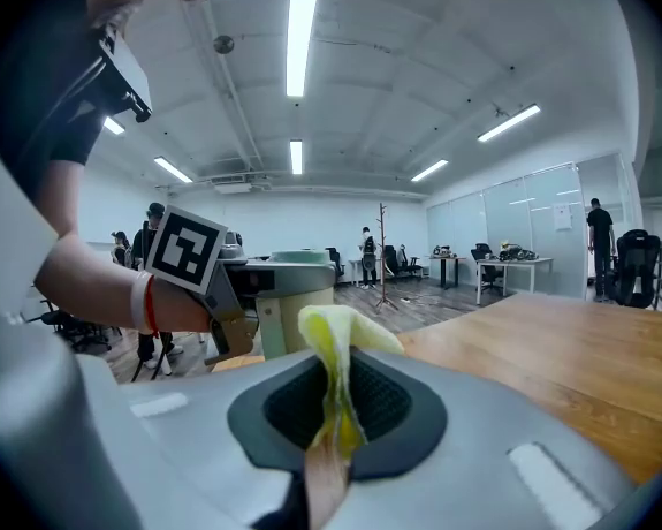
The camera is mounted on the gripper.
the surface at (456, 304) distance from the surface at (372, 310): 1.47 m.
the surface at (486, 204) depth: 3.12 m.
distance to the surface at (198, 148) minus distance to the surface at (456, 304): 0.54 m.
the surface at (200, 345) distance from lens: 1.76 m.
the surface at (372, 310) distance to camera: 2.81 m.
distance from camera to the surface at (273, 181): 4.51 m.
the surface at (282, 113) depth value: 2.69 m.
